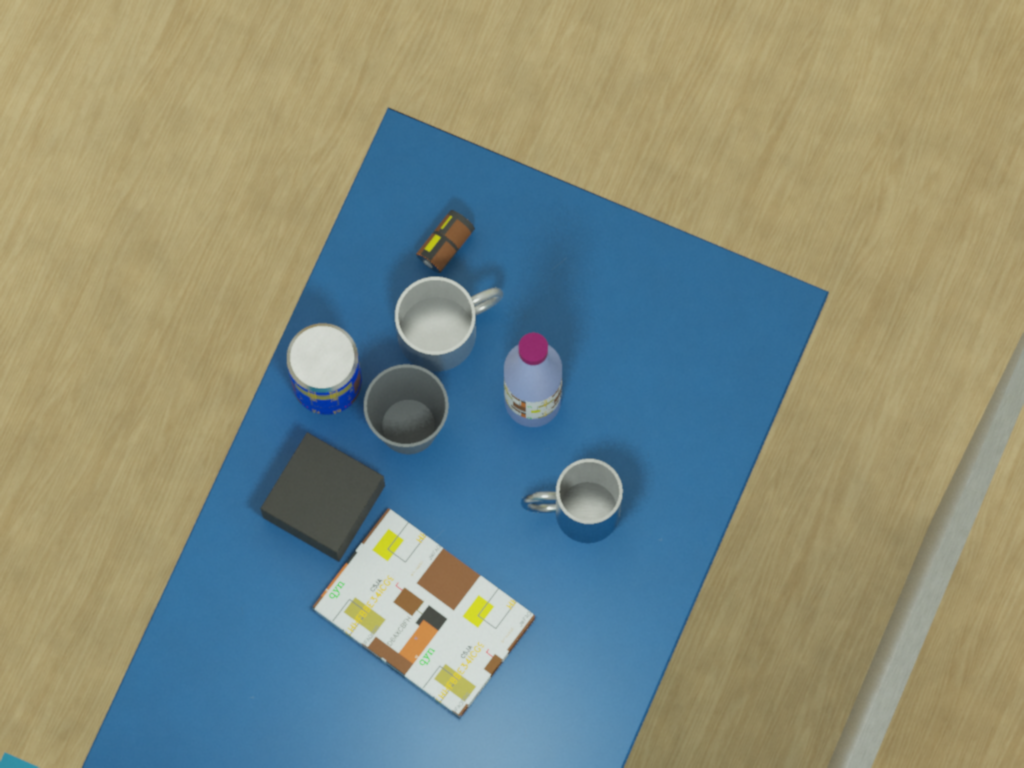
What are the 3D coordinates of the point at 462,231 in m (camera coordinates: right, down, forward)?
(-0.053, -0.162, 4.324)

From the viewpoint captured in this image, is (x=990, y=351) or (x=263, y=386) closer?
(x=263, y=386)

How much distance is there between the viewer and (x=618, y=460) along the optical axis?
4296 mm

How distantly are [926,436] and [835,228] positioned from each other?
296 millimetres

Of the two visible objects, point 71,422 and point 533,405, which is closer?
point 533,405

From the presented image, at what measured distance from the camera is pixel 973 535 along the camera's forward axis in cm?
515.1

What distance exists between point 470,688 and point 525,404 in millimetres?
301

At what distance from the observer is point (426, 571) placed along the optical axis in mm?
4250

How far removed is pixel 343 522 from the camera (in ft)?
13.874

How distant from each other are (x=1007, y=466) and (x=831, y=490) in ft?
0.743

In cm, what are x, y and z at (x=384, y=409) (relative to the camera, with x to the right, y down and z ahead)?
(-13.5, 2.7, 429.5)

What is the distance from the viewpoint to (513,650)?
424.9 cm

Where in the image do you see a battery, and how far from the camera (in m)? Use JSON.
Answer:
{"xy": [445, 241], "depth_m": 4.318}

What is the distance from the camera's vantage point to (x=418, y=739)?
4.228 metres

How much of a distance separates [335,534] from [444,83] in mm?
1202

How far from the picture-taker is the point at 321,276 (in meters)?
4.344

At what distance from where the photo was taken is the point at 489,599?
4.243 m

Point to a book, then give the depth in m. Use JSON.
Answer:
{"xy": [424, 613], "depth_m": 4.239}
